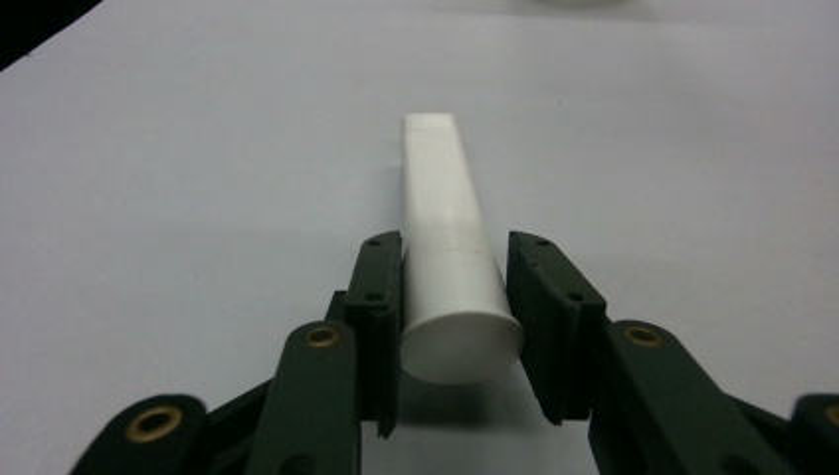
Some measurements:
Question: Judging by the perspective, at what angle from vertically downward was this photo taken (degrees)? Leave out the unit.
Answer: 41

